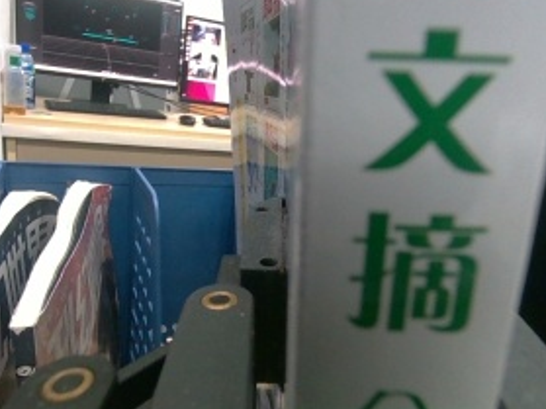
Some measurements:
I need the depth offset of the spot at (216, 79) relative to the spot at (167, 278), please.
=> About 156.7 cm.
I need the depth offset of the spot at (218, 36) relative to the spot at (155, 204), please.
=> About 162.3 cm.
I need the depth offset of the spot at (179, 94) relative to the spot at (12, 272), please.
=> About 166.3 cm.
